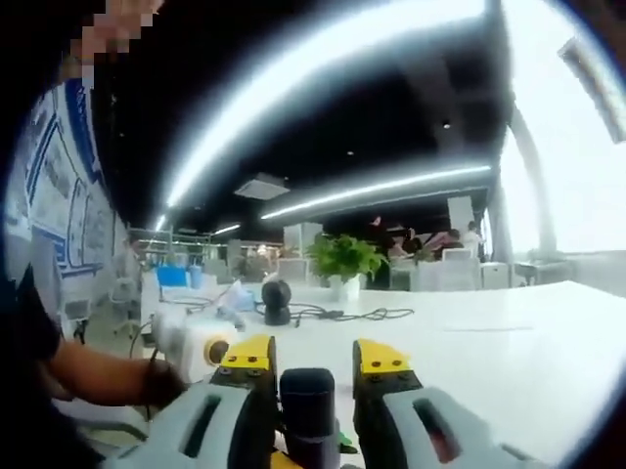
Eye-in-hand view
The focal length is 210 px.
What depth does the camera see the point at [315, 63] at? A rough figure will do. 1.5 m
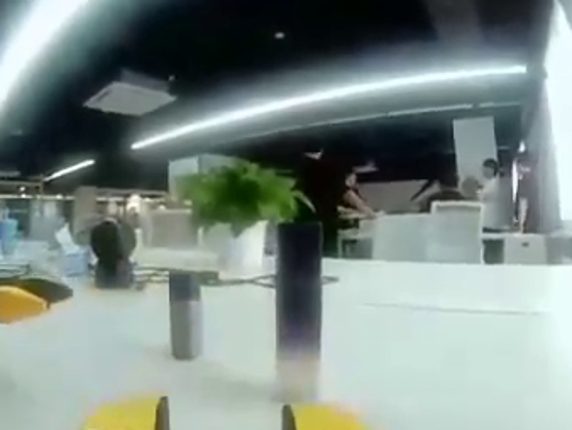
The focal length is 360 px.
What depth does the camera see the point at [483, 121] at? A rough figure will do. 4.5 m
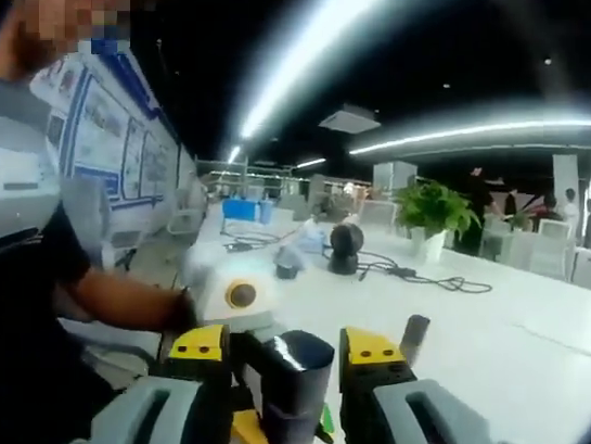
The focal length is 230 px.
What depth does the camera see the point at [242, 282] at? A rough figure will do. 0.2 m
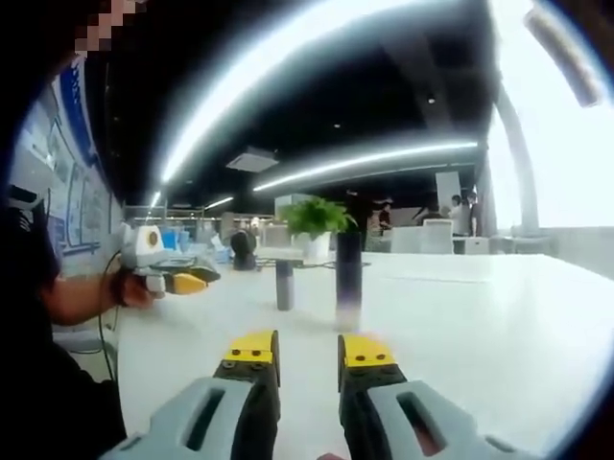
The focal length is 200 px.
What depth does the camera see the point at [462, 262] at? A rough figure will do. 0.7 m
